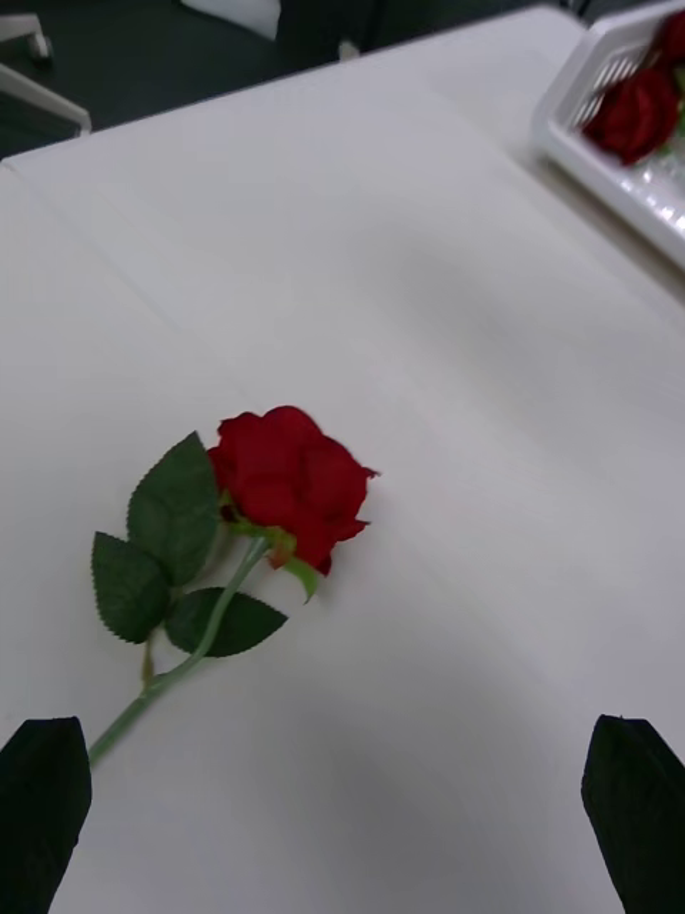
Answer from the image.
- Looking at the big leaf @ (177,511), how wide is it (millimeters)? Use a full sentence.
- The true width of the big leaf @ (177,511) is 47mm.
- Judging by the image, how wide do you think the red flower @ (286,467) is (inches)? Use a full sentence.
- Measured across, the red flower @ (286,467) comes to 2.2in.
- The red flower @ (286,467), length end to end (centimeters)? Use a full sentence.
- At full length, the red flower @ (286,467) measures close to 8.7cm.
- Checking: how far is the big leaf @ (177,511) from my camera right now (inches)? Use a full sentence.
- The depth of the big leaf @ (177,511) is 10.5in.
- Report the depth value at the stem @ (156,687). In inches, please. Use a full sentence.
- From where the picture was taken, the stem @ (156,687) is about 10.2in away.
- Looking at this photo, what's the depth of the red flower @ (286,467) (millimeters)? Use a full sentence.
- Relative to the camera, the red flower @ (286,467) sits at a depth of 259mm.
